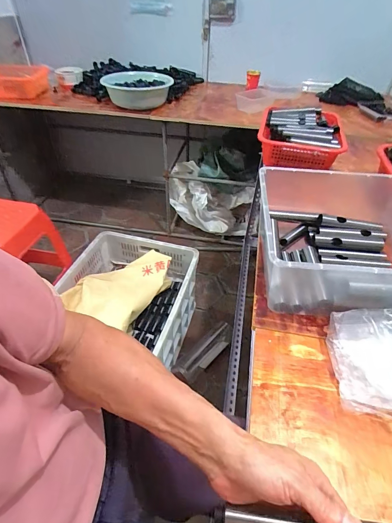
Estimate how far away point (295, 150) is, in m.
0.96
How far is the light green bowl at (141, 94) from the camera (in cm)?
137.0
